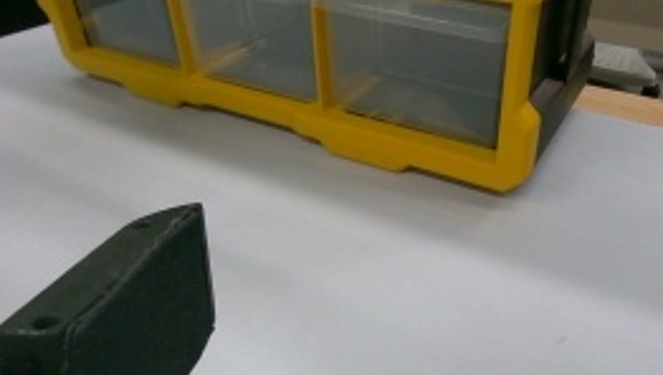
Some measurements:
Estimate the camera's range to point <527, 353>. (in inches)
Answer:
8.3 in
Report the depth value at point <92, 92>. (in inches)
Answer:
18.1 in
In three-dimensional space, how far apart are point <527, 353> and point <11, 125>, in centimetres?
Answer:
38.3 cm
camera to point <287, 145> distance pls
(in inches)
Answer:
14.4 in
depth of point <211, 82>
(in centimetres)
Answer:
40.3 cm
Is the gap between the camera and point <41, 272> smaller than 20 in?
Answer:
yes
